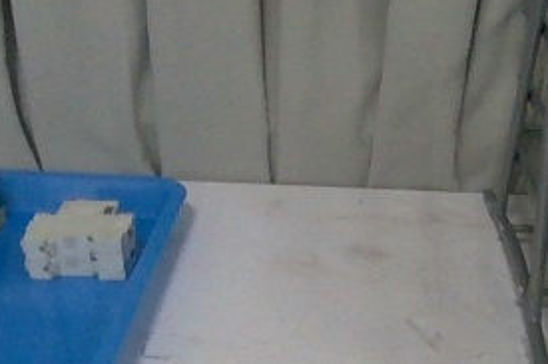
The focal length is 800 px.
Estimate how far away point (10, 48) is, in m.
0.694
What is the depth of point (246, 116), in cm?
71.9
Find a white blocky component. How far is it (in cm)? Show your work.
Position in the image: (88, 237)
Opposite edges: (23, 237), (136, 240)
Size in pixels = sqrt((136 - 23)^2 + (240 - 237)^2) = 113 px
Actual size ≈ 8.1 cm
Depth = focal length * actual size / size in pixels = 800 * 8.1 / 113 = 57.3 cm
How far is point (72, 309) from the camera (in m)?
0.574
